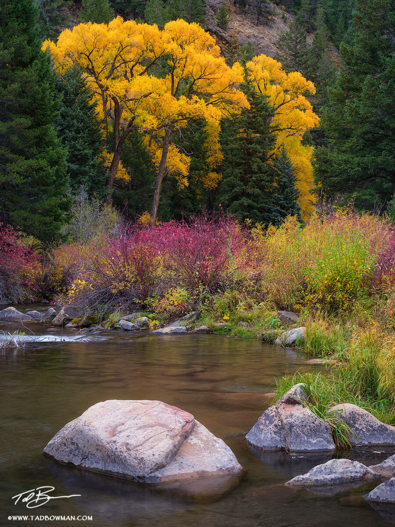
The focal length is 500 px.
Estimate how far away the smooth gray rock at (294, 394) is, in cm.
520.7
